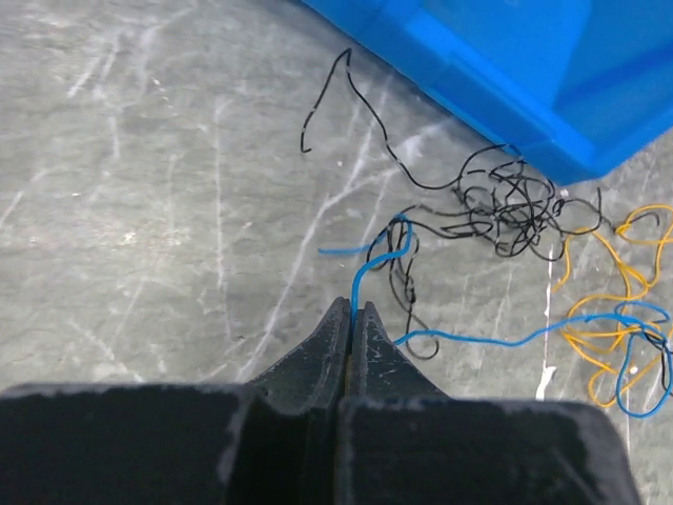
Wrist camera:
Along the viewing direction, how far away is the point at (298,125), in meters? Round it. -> Somewhere near 0.26 meters.
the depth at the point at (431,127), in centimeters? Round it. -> Its depth is about 28 centimeters.
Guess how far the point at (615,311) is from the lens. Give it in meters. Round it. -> 0.31 meters.
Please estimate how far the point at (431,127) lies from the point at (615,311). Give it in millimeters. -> About 192 millimeters, straight-line.
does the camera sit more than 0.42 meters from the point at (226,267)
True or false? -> False.
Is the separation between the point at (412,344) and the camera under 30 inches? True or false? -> True.
